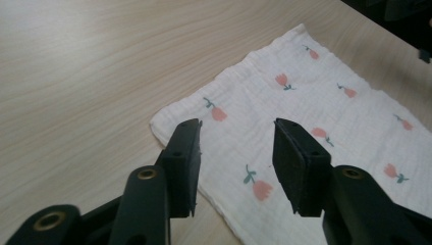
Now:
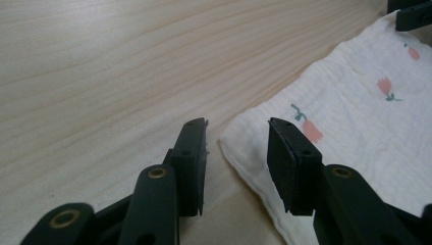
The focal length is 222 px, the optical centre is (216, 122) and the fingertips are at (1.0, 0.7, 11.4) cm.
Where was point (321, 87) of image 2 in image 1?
[229, 84]
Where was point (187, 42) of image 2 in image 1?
[131, 63]
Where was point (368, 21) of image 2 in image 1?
[278, 34]
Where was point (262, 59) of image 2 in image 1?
[186, 69]
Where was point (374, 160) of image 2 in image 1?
[263, 129]
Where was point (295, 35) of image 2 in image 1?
[215, 49]
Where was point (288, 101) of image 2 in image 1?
[201, 96]
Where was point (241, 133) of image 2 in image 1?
[164, 117]
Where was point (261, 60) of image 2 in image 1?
[185, 70]
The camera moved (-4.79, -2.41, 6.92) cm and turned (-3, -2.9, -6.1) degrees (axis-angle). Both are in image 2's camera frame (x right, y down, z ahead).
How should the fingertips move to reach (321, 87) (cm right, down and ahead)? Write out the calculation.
In image 1: (229, 84)
Lens distortion: small
With the camera's turn undone = (229, 84) rotated by (3, 2.9, 6.1) degrees = (245, 74)
Shift in x = 245 - 321 = -76 px
Pixels from centre = 245 - 216 = 29 px
Depth = (focal length * move right - pixels from centre * move ahead) / shift = (222 * (-4.79) - 29 * 6.92) / (-76) = (-1063.38 - 200.68) / (-76) = -1264.06 / (-76) = 16.6 cm
Right of the camera = (x - centre x) * depth / focal length = (321 - 216) * 16.6 / 222 = 7.9 cm
Down from the camera = (y - centre y) * depth / focal length = (87 - 122) * 16.6 / 222 = -2.6 cm
Offset = (right, down, depth) - fingertips = (7.9, -2.6, 16.6) - (1.0, 0.7, 11.4) = (6.9, -3.3, 5.2) cm
Between the fingers? no
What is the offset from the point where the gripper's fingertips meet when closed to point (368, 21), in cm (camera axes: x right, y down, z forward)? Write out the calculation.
In image 1: (278, 34)
Lens distortion: small
With the camera's turn undone = (278, 34) rotated by (3, 2.9, 6.1) degrees = (302, 27)
Shift in x = 302 - 368 = -66 px
Pixels from centre = 302 - 216 = 86 px
Depth = (focal length * move right - pixels from centre * move ahead) / shift = (222 * (-4.79) - 86 * 6.92) / (-66) = (-1063.38 - 595.12) / (-66) = -1658.5 / (-66) = 25.1 cm
Right of the camera: about 17.4 cm
Down from the camera: about -11.6 cm
Offset = (right, down, depth) - fingertips = (17.4, -11.6, 25.1) - (1.0, 0.7, 11.4) = (16.4, -12.3, 13.7) cm
Between the fingers? no
